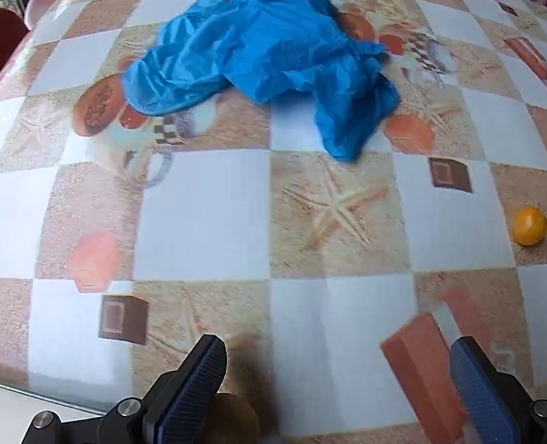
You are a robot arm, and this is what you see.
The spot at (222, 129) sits 17.0cm from the camera.
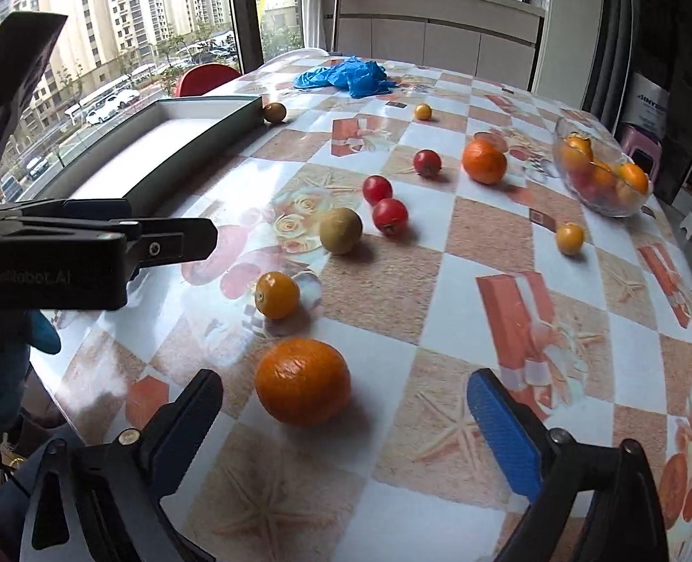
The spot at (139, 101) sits 245.4cm from the camera.
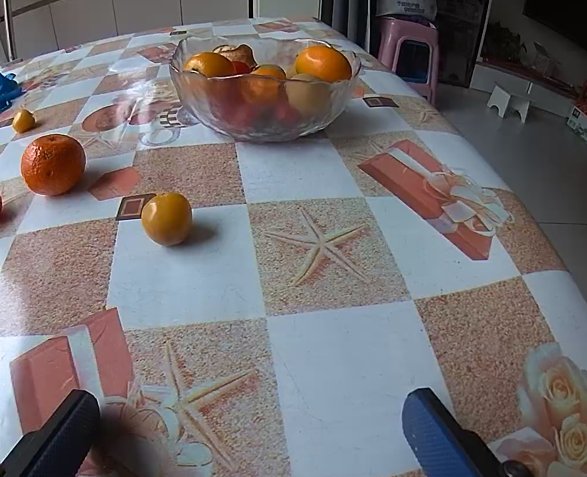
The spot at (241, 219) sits 16.9cm from the camera.
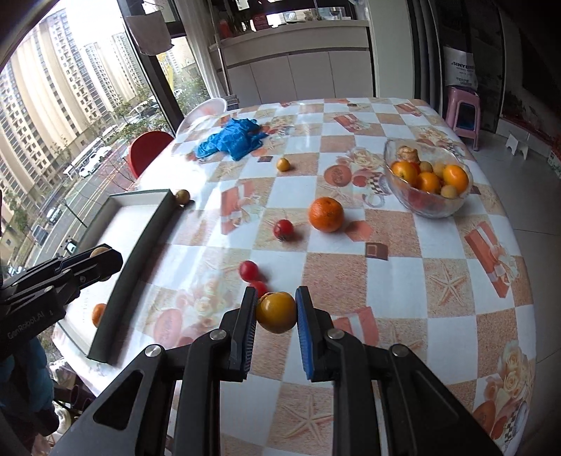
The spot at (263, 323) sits 10.6cm from the camera.
